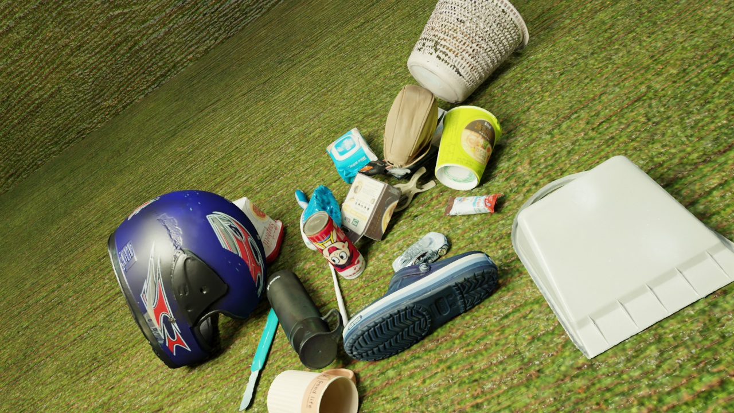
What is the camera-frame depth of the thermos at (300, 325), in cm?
87.4
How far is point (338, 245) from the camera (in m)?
0.899
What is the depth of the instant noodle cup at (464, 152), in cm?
95.4
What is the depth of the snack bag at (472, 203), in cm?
89.9
